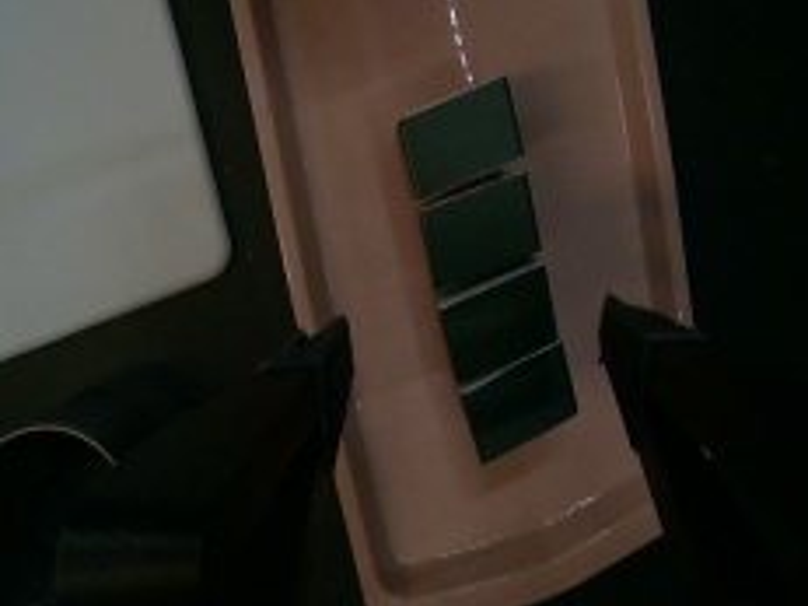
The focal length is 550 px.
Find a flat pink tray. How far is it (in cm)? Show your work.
Location: (313, 75)
Edge pixels: (286, 258), (670, 180)
Apparent span = √((670 − 286)² + (258 − 180)²) = 392 px
Physical span ≈ 15.9 cm
Depth = focal length × physical span / apparent span = 550 × 15.9 / 392 = 22.3 cm
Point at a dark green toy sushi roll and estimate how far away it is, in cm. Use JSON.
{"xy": [484, 278], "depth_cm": 20.0}
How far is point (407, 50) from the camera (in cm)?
21.8
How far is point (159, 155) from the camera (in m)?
0.20
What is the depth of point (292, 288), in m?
0.21
